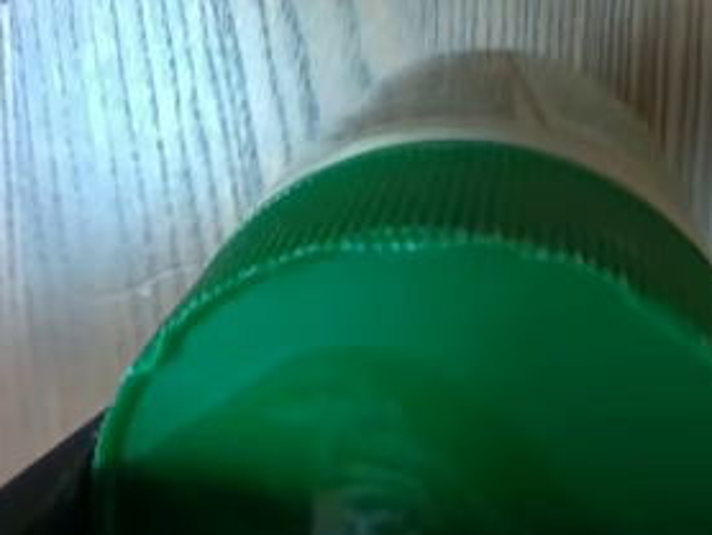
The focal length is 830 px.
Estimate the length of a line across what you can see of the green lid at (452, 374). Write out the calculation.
Real size: about 3.5 cm
Endpoints: (452, 142), (452, 528)
Apparent size = 528 - 142 = 386 px
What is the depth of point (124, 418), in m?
0.072
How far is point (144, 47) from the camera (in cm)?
22.5
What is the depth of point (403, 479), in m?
0.070
